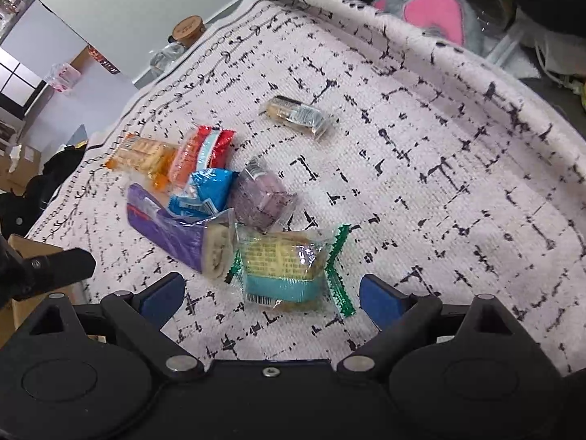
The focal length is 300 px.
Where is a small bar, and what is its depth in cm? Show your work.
Pixel: (297, 115)
Opposite edges: (290, 128), (302, 102)
Apparent span = √((302 - 290)² + (128 - 102)²) = 29 px
Real span ≈ 2.1 cm
Distance = focal length · real span / apparent span = 300 · 2.1 / 29 = 21.7 cm
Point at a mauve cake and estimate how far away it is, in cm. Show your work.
Pixel: (262, 196)
Opposite edges: (236, 178), (280, 219)
Apparent span = √((280 - 236)² + (219 - 178)²) = 60 px
Real span ≈ 4.2 cm
Distance = focal length · real span / apparent span = 300 · 4.2 / 60 = 21.0 cm
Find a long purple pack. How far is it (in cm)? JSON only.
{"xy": [173, 232], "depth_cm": 20.9}
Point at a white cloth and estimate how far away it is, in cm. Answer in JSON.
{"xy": [424, 163], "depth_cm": 16.9}
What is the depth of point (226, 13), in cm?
108.8
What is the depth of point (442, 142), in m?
0.167
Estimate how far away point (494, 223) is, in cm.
13.7
